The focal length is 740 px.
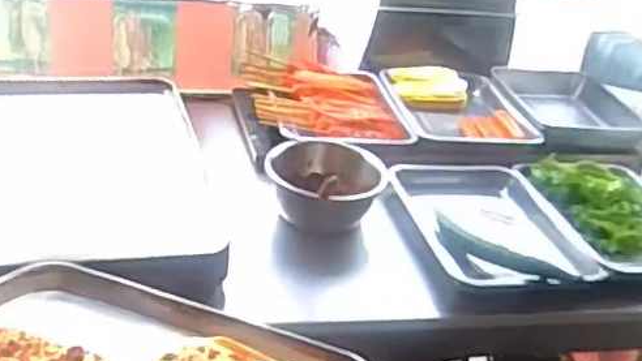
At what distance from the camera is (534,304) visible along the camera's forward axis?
1148mm

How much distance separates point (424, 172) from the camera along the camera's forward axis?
4.718ft

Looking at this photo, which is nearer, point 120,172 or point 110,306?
point 110,306

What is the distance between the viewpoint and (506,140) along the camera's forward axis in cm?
148.3

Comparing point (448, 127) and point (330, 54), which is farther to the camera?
point (330, 54)

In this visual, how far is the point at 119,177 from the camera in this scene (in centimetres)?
130.8

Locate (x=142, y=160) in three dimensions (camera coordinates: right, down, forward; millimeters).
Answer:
(-325, -36, 1342)

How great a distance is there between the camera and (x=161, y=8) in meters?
1.546

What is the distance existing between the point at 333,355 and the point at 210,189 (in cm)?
69.8

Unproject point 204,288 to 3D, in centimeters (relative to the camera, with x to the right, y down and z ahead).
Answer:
(-16.3, 15.1, 102.0)

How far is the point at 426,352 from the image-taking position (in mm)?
1486

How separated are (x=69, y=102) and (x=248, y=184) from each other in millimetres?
374

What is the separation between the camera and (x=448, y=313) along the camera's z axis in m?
1.146

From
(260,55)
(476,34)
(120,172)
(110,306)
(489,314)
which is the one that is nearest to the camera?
(110,306)

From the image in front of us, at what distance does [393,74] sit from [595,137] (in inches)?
17.47

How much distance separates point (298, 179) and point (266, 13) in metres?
0.482

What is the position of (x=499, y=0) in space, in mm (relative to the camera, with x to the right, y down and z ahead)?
(424, -430, 1860)

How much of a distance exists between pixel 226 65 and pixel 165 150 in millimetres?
344

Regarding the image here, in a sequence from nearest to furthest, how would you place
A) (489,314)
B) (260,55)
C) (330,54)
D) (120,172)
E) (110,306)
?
(110,306) < (489,314) < (120,172) < (260,55) < (330,54)

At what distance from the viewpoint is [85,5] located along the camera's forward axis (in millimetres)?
1503

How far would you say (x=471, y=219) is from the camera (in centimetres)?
142.9

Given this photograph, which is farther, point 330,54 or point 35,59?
point 330,54

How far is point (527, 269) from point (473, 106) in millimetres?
670
